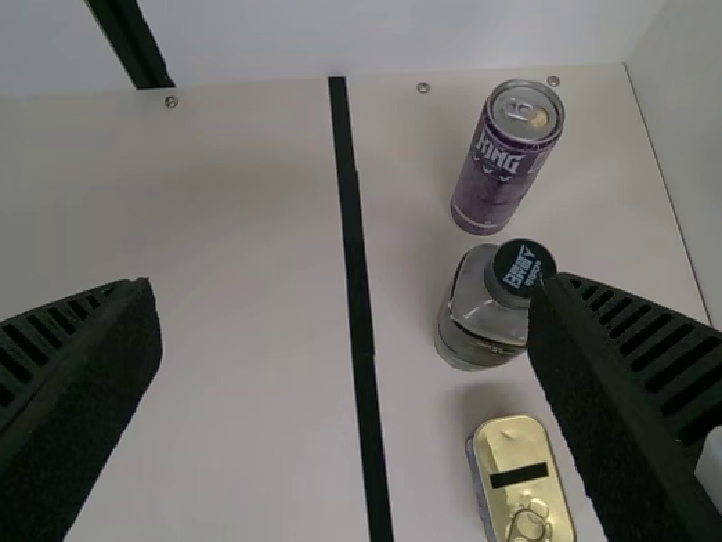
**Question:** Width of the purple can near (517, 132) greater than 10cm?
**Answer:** no

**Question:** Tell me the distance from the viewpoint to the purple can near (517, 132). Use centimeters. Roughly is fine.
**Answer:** 37cm

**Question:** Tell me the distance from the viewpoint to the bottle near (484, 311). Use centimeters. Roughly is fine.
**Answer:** 34cm

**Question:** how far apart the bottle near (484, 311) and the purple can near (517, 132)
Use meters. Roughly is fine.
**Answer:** 0.13m

